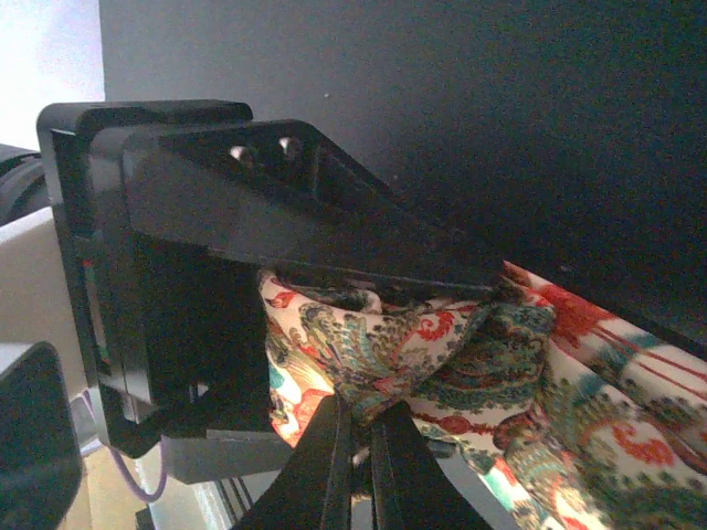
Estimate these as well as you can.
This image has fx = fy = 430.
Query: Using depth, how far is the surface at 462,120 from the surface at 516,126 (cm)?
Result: Estimated: 1.6 centimetres.
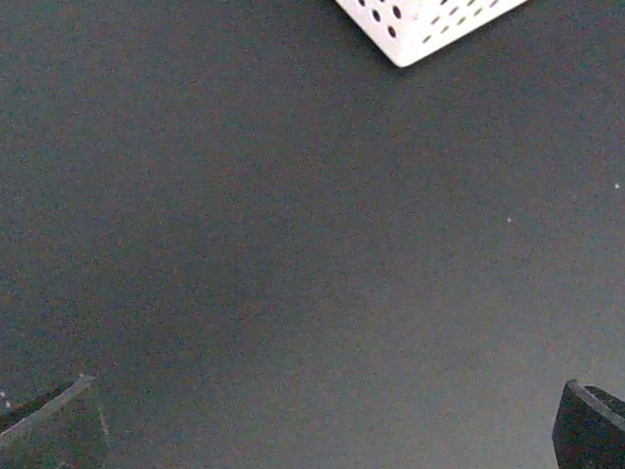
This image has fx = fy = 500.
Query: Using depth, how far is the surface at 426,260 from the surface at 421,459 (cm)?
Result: Estimated: 10.3 centimetres.
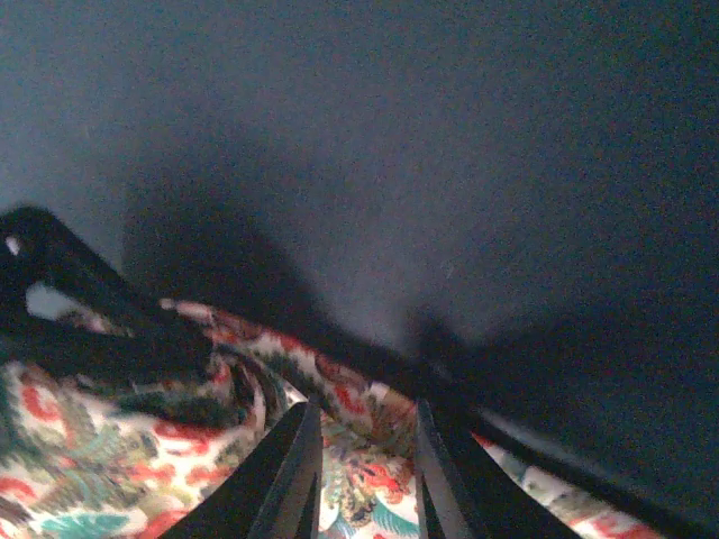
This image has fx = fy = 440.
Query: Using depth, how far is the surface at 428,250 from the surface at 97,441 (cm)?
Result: Estimated: 8.7 centimetres.
